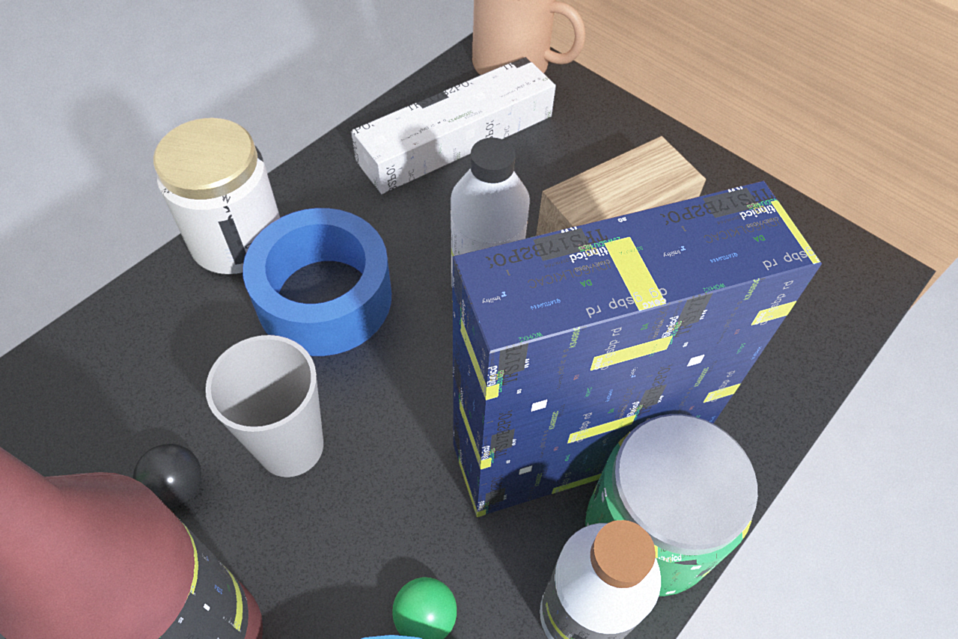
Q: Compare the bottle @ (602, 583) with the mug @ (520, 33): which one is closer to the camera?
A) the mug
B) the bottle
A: B)
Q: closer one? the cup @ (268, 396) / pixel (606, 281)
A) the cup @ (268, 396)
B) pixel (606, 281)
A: B)
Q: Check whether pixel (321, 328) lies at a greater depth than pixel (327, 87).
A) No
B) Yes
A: A)
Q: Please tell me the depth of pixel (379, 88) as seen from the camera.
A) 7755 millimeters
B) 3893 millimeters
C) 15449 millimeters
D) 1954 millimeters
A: D)
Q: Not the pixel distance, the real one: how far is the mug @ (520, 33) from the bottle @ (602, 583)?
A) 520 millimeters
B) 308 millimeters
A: A)
